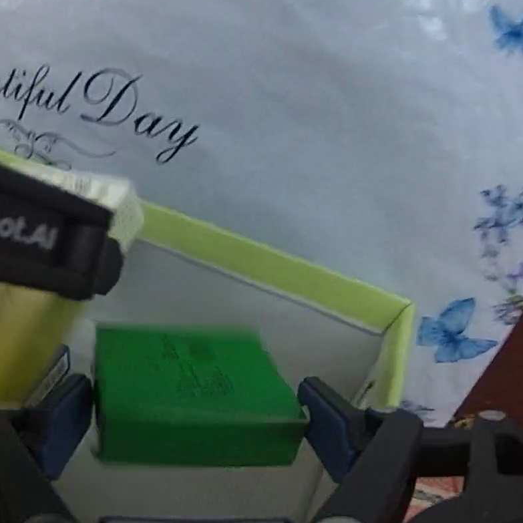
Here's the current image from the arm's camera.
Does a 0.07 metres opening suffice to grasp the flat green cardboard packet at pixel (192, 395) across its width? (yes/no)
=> Yes.
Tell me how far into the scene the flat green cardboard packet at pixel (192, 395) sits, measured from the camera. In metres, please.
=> 0.121
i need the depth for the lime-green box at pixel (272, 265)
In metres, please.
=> 0.207
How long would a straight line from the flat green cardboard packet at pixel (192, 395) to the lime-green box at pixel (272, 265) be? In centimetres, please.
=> 9.7
